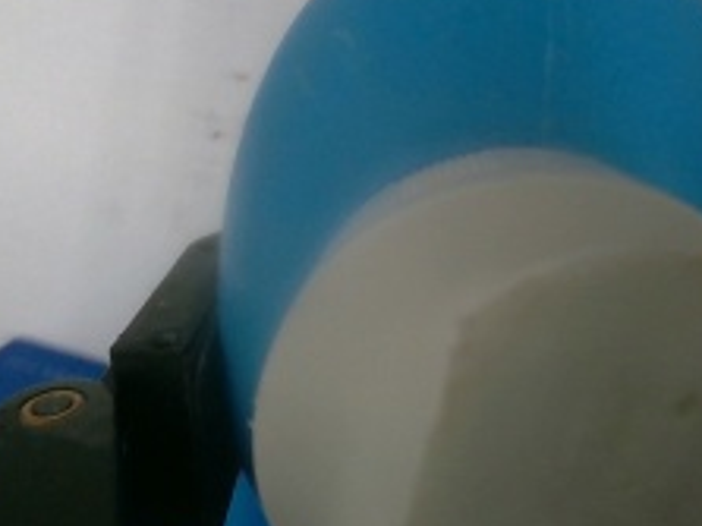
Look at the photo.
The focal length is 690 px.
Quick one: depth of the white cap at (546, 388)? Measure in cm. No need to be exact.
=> 6 centimetres
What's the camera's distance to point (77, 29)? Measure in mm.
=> 327 millimetres
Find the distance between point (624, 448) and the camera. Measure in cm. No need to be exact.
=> 6 centimetres
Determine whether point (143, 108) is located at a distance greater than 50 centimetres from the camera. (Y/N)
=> N
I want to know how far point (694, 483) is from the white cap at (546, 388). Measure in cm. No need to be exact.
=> 2 centimetres
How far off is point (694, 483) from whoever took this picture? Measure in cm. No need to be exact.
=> 6 centimetres
